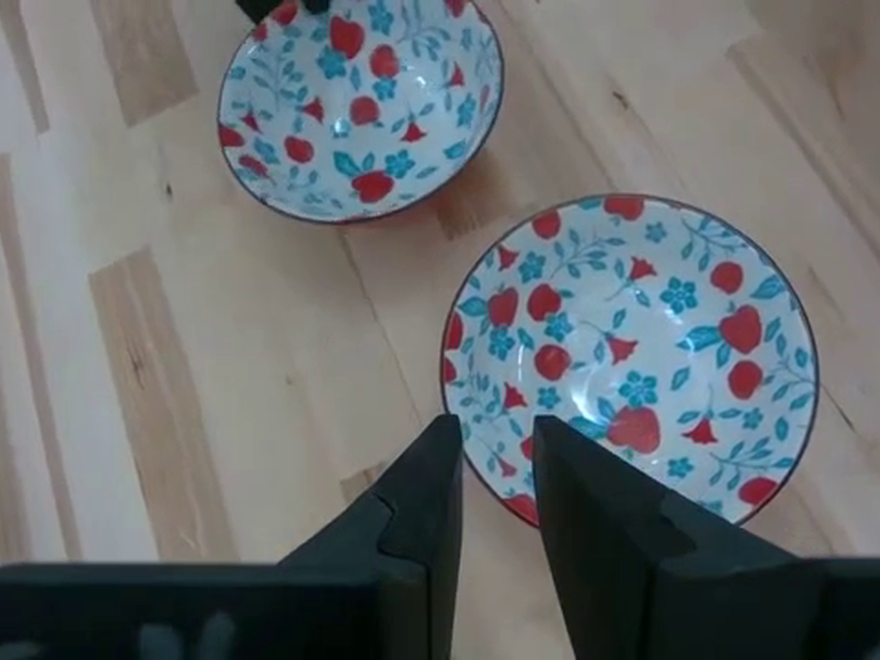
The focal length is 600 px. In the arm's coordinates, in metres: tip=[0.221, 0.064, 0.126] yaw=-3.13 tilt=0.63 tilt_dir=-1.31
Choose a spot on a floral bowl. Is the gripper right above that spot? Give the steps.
Floral bowl: at (626, 327)
Where the gripper would land: (526, 461)
Error right in the picture ≈ 0.043 m
Error up in the picture ≈ 0.053 m
Picture right, in the arm's axes = (cos(yaw), sin(yaw)) = (cos(-3.13), sin(-3.13)) = (-1.000, -0.012)
Picture up, in the arm's axes = (-sin(yaw), cos(yaw)) = (0.012, -1.000)
Move = error right × picture right + error up × picture up = 0.043 × (-1.000, -0.012) + 0.053 × (0.012, -1.000) = (-0.042, -0.054) m
New position = tip + move = (0.221, 0.064) + (-0.042, -0.054) = (0.179, 0.010) m
Distance to move = √((-0.042)² + (-0.054)²) = 0.068 m
Lined up (within 0.02 m)? 0.068 ≥ 0.02, so no
